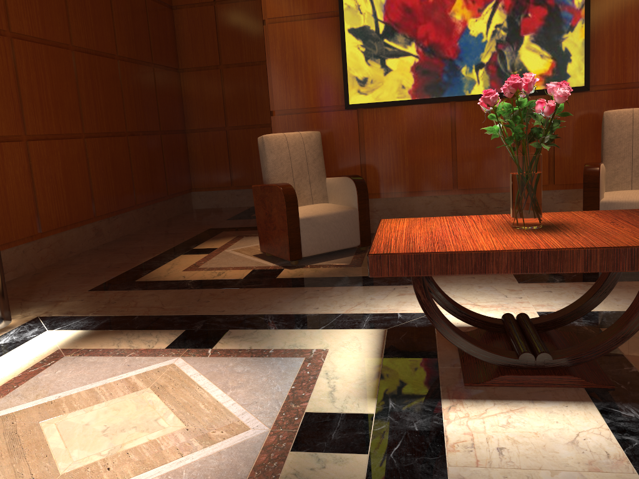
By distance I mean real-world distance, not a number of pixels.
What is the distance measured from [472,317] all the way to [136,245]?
377 cm

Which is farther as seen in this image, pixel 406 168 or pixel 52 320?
pixel 406 168

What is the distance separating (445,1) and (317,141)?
156cm

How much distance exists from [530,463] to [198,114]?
658 centimetres

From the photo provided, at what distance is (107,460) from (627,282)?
2.80 meters

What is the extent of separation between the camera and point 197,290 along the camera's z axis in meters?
3.59

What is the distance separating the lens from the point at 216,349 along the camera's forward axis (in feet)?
8.43

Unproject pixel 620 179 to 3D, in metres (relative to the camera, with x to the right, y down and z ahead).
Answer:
(2.23, -0.28, 4.10)

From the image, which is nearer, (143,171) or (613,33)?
(613,33)

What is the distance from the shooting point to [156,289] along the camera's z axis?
367cm

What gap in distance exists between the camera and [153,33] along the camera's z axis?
666cm

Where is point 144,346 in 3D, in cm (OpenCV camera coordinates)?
(-85, 62, 267)

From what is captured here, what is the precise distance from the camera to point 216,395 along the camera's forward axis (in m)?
2.12

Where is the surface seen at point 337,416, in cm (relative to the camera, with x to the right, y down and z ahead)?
(6, 68, 190)

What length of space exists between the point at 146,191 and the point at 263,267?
2.84 m

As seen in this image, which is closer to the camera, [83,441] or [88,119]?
[83,441]

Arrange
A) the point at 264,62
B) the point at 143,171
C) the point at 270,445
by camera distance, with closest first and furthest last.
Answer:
the point at 270,445 < the point at 143,171 < the point at 264,62

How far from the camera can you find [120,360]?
8.25ft

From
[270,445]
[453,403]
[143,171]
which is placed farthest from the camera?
[143,171]

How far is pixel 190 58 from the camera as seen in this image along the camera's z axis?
7.30 m

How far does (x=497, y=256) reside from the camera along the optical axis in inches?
72.9

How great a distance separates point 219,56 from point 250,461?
250 inches

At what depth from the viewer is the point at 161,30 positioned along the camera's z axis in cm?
689
